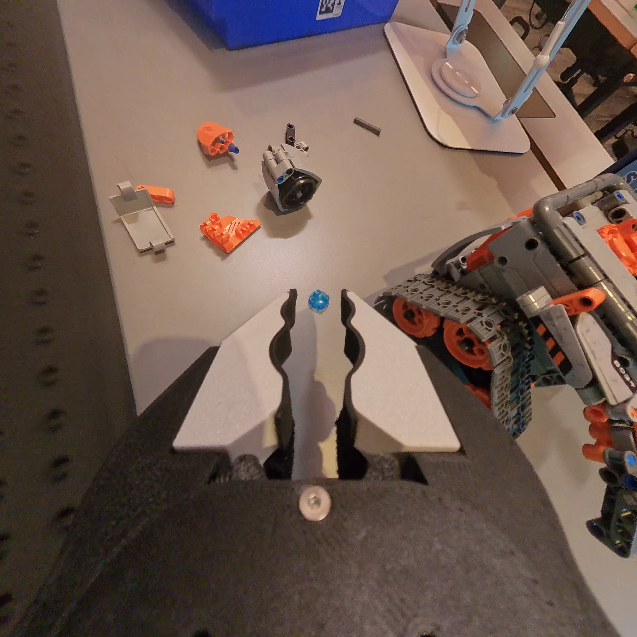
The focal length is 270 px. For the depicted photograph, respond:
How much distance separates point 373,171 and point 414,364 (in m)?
0.25

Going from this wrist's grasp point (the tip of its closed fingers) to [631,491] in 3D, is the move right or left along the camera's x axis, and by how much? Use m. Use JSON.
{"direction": "right", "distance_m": 0.129}

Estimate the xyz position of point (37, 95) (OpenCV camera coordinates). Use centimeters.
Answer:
(-19.1, -15.2, 18.2)

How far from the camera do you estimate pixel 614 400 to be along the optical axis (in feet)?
0.37

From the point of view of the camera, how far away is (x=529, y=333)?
149 millimetres

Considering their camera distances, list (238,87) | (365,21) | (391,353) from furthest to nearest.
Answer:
1. (365,21)
2. (238,87)
3. (391,353)

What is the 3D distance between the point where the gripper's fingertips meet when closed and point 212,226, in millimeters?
100

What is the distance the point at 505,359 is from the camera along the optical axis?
14.1cm

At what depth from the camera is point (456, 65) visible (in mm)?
364

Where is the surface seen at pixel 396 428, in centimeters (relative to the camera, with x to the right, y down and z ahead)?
(1.9, 2.8, 6.7)

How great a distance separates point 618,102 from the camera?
2421 millimetres

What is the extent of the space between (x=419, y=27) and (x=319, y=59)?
0.711 feet

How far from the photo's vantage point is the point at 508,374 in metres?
0.14

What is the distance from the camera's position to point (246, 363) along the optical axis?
86mm

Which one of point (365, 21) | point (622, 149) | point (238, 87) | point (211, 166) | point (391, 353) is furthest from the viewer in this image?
point (622, 149)

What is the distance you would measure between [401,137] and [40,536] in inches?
16.13

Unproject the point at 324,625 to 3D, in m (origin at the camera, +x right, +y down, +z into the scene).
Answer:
(0.001, 0.042, 0.037)

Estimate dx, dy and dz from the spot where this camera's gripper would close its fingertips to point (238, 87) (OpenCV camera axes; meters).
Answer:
(-0.079, -0.210, 0.108)

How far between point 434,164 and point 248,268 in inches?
9.79

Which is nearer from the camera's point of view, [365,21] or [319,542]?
[319,542]

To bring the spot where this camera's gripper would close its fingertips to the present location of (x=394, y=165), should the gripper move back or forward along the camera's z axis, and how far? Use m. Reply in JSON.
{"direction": "forward", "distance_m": 0.130}

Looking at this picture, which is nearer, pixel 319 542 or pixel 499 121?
pixel 319 542

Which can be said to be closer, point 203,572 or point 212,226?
point 203,572

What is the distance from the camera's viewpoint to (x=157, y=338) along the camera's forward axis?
0.17 m

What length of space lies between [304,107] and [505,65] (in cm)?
39.5

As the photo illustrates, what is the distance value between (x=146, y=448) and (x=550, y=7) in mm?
2217

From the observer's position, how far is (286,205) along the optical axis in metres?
0.21
